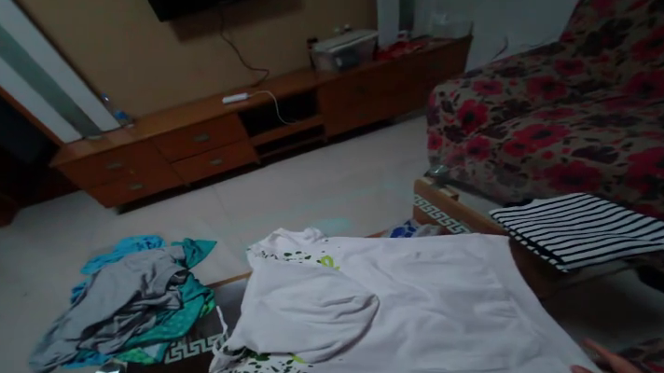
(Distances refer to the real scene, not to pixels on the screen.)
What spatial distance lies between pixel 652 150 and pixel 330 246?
816 millimetres

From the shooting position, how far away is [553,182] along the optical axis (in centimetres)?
101.5

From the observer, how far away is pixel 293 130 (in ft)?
6.452

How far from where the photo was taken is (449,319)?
436mm

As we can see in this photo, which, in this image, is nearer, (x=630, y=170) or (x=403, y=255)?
(x=403, y=255)

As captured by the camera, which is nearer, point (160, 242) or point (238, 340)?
point (238, 340)

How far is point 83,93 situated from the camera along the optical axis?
168.5cm

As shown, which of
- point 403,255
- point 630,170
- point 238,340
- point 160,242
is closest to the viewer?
point 238,340

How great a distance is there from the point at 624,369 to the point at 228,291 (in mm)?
943

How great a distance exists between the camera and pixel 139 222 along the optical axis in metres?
1.782

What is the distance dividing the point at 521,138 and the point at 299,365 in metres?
1.056

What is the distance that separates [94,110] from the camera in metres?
1.743

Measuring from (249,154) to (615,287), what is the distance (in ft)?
6.102

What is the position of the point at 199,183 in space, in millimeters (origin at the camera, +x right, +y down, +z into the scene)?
(-869, -29, 1908)

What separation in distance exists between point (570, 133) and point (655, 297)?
66.4 centimetres

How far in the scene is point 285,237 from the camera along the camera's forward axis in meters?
0.690

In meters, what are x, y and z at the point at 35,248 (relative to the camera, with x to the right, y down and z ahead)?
(-1.875, 0.487, 1.596)

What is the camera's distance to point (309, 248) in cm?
64.9

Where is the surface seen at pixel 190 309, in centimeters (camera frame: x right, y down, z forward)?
(-28.9, 32.2, 50.4)

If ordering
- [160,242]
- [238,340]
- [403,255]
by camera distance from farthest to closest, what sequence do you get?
[160,242] > [403,255] > [238,340]

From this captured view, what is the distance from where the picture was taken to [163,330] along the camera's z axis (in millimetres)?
459

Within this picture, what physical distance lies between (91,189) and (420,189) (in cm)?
189.3

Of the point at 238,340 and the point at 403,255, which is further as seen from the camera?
the point at 403,255
